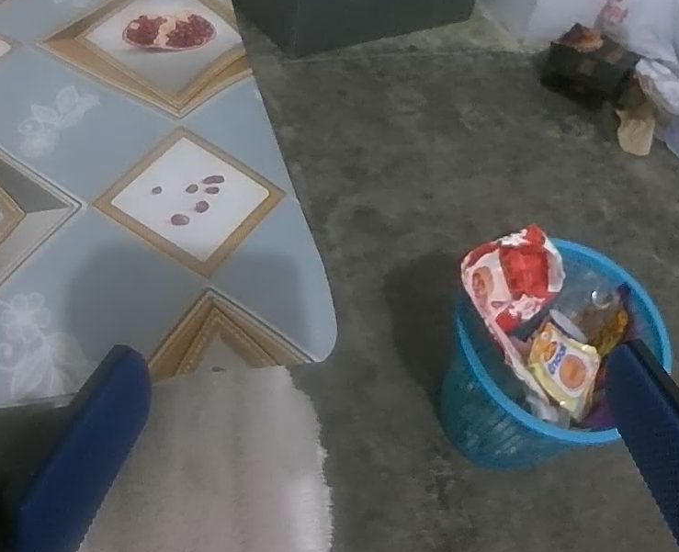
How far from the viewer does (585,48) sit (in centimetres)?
113.0

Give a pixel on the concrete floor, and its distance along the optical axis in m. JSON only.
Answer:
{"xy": [549, 163], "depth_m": 1.044}

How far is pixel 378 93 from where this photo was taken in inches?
43.14

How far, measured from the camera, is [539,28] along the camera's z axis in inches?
49.99

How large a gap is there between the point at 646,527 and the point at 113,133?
30.33 inches

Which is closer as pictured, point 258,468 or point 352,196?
point 258,468

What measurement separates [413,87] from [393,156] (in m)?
0.23

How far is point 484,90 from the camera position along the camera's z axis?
1.16 m

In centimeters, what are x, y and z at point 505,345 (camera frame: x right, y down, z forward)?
(15.4, 6.8, 51.8)

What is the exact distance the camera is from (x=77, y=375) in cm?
19.3

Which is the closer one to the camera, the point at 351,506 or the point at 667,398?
the point at 667,398

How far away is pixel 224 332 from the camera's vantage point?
0.703 ft

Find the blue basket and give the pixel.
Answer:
(494,420)

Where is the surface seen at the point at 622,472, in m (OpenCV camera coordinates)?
(0.383, 0.284, 0.692)

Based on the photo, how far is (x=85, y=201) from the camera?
24.2cm

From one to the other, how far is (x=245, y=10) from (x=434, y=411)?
0.94 metres

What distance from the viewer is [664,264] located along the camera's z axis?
93.0cm

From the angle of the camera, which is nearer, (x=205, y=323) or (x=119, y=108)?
(x=205, y=323)

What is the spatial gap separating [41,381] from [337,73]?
1.04 metres
